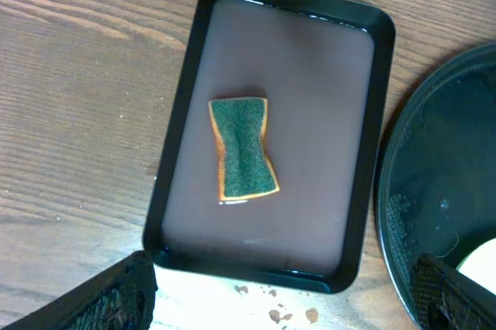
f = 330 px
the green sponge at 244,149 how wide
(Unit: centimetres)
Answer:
4.5 centimetres, roughly.
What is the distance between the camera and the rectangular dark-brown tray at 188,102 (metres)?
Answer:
Around 0.317 metres.
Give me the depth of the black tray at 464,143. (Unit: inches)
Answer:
13.8 inches, roughly.
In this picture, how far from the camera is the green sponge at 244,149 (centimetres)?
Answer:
It's roughly 29.9 centimetres from the lens.
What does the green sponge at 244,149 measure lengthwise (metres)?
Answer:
About 0.092 metres, I think.
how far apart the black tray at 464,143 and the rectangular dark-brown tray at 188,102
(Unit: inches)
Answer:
~11.4 inches
